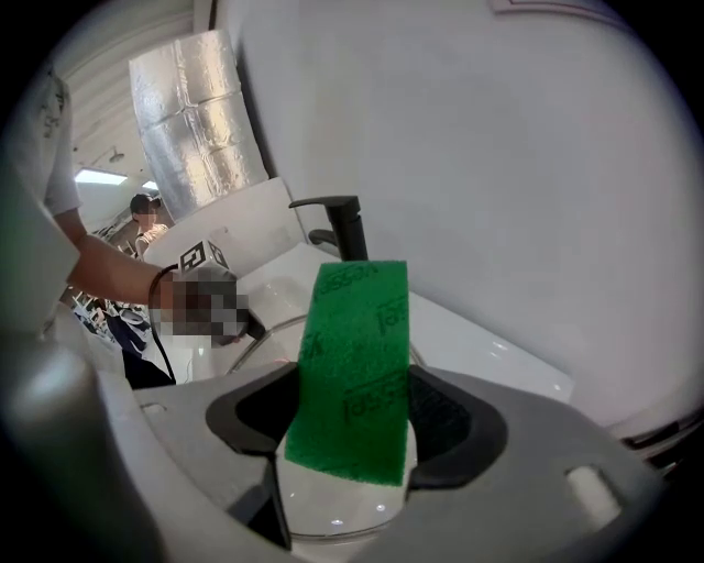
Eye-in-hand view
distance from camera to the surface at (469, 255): 19 cm
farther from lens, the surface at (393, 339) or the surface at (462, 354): The surface at (462, 354)
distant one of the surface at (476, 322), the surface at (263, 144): The surface at (263, 144)
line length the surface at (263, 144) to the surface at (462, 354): 81 cm
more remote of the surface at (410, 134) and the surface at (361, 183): The surface at (361, 183)
